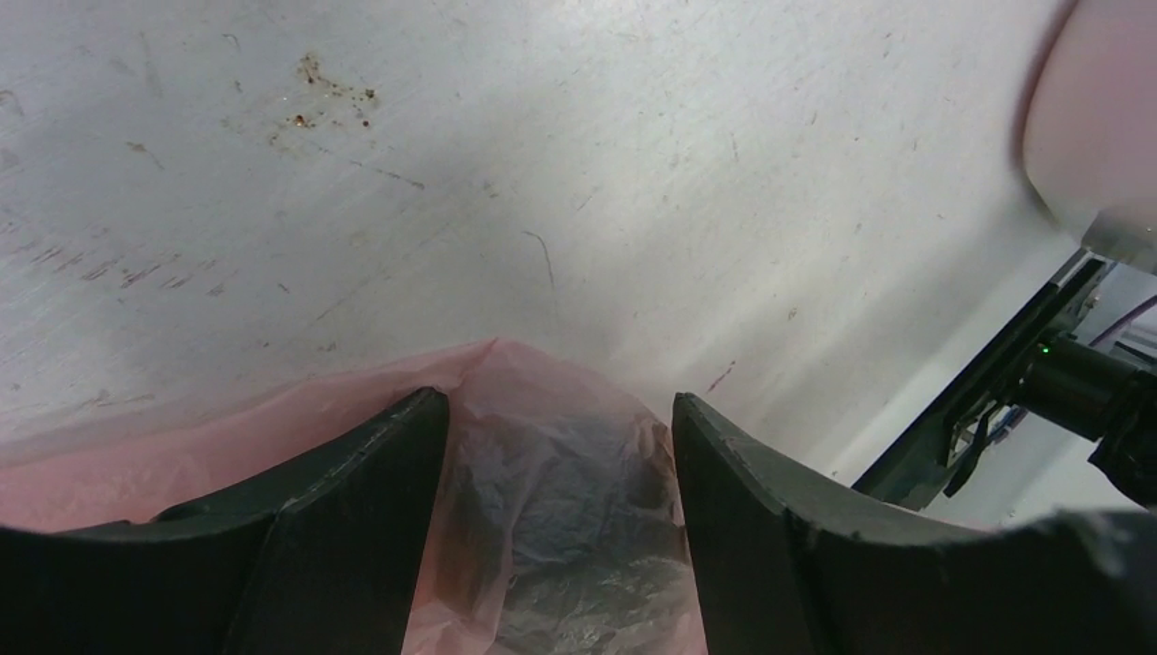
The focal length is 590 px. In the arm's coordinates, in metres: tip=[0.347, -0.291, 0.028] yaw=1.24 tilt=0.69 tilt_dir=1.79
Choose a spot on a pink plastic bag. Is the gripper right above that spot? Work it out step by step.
Pink plastic bag: pixel (555, 562)
Spot straight below the gripper: (554, 401)
Error right in the image ≈ -0.017 m
Error up in the image ≈ -0.023 m
Image right, in the arm's axes = (cos(yaw), sin(yaw)) = (cos(1.24), sin(1.24)) = (0.325, 0.946)
Image up, in the arm's axes = (-sin(yaw), cos(yaw)) = (-0.946, 0.325)
Move = error right * image right + error up * image up = -0.017 * (0.325, 0.946) + (-0.023) * (-0.946, 0.325) = (0.016, -0.024) m
New position = tip + move = (0.347, -0.291) + (0.016, -0.024) = (0.363, -0.315) m
Length of the move = sqrt(0.016^2 + (-0.024)^2) = 0.029 m
Lined up (within 0.02 m)? 0.029 >= 0.02, so no
